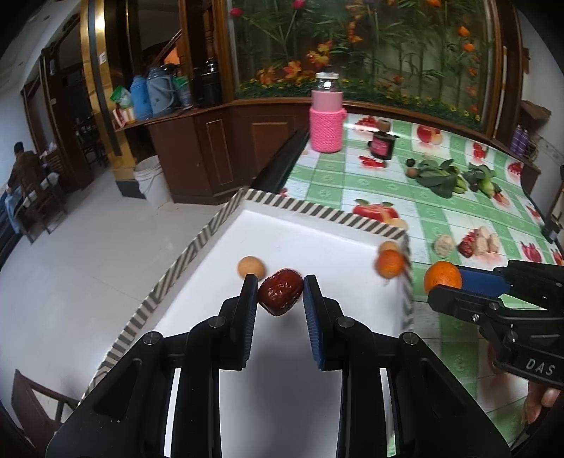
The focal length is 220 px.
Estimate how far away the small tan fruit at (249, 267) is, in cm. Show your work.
Physical span ≈ 3.0 cm
Edge pixels: (237, 267), (266, 269)
Apparent span = √((266 − 237)² + (269 − 267)²) = 29 px
Distance = focal length × physical span ÷ apparent span = 220 × 3.0 ÷ 29 = 22.8 cm
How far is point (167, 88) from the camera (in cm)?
104.5
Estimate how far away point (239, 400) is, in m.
0.14
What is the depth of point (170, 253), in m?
1.28
